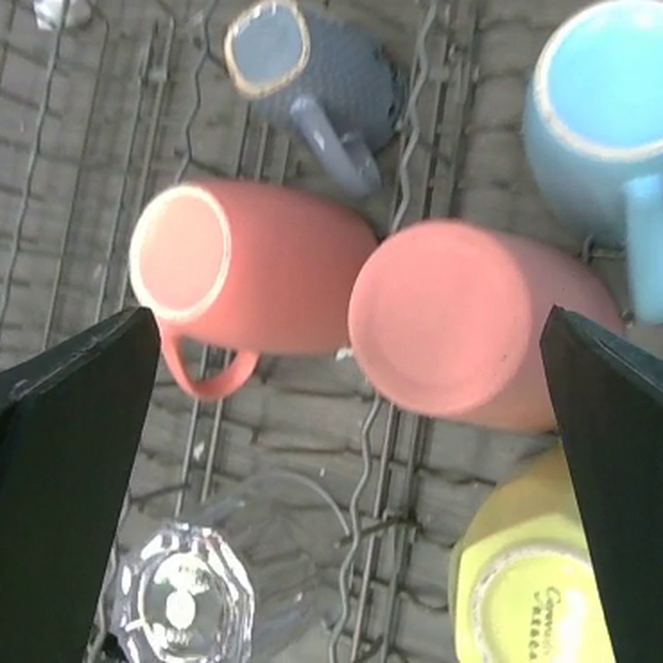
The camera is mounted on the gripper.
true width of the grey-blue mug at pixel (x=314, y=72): 0.062m
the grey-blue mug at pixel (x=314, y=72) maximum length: 0.100m
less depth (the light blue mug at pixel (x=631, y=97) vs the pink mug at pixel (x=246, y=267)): the light blue mug
